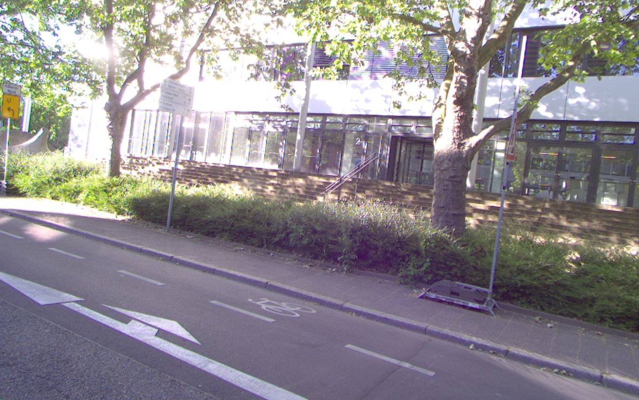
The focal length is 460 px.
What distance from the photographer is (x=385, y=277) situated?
8543 millimetres

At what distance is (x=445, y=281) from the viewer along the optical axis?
26.8 feet

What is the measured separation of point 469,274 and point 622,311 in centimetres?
216

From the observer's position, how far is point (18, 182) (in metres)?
14.7

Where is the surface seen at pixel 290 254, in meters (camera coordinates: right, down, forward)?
(-0.60, 1.10, 9.75)

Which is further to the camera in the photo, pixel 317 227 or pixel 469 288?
pixel 317 227

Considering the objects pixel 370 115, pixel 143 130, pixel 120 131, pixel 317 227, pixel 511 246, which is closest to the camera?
pixel 511 246

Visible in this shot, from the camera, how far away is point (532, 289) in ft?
24.4

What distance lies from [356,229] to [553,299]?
348 cm

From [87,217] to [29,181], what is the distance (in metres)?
3.86

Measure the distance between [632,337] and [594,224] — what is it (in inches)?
302

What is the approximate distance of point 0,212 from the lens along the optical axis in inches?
462

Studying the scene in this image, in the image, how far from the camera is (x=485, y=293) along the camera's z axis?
7571 mm

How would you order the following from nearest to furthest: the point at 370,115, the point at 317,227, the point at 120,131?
the point at 317,227, the point at 120,131, the point at 370,115

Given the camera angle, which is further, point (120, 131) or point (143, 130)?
point (143, 130)

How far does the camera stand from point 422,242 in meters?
8.35

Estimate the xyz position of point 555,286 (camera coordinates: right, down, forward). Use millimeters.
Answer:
(3722, 1305, 7429)

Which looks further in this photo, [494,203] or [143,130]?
[143,130]

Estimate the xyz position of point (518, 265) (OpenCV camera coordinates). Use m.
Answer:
(3.27, 1.03, 7.74)

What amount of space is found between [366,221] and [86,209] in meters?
8.70

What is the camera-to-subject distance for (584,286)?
7676 millimetres

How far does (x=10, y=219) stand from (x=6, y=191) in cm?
474

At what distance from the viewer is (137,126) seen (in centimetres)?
3293
